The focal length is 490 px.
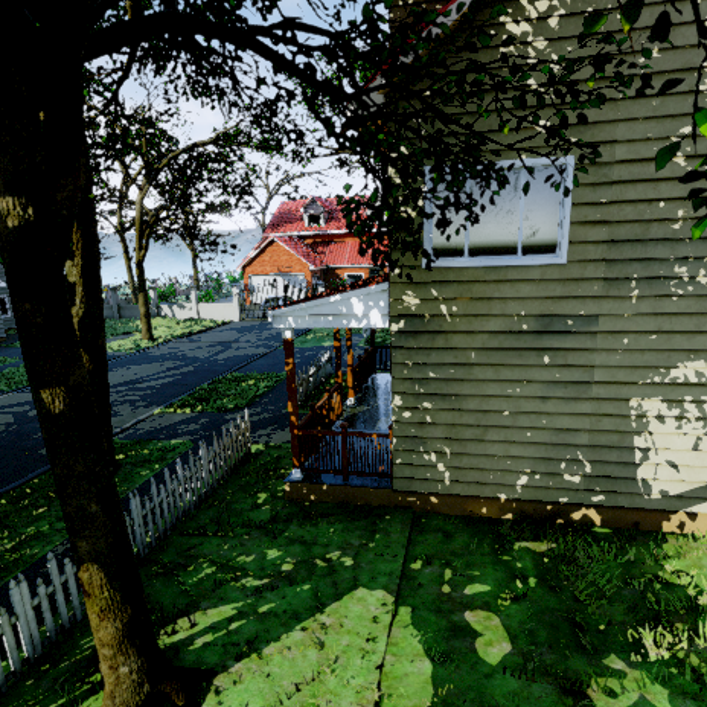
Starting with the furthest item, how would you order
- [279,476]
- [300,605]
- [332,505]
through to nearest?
1. [279,476]
2. [332,505]
3. [300,605]

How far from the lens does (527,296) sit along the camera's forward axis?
7146mm

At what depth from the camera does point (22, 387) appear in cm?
1840

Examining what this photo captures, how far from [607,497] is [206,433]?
9337 millimetres

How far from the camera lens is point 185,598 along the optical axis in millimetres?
6331

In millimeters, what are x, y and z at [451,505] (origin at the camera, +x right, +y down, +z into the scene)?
(1659, 2574, 8109)

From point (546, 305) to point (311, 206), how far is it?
1632 inches

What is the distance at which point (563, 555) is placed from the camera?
21.6 ft

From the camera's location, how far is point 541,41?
651 cm

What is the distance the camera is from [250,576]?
669 centimetres

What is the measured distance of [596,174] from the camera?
21.8ft

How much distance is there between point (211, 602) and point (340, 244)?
41749 mm

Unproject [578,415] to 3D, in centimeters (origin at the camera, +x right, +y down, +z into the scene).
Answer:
(340, 95, 734)

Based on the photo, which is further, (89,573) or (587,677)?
(587,677)

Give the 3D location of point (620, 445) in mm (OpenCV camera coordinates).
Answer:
(4028, 1400, 7282)

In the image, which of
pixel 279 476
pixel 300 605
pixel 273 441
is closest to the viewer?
pixel 300 605

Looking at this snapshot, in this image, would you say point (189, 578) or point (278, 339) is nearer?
point (189, 578)

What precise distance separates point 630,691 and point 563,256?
5.25m

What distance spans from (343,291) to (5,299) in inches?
1282

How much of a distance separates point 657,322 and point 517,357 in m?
1.91

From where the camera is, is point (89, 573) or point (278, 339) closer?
point (89, 573)

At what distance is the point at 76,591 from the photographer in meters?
6.04

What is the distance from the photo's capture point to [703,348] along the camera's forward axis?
22.2ft
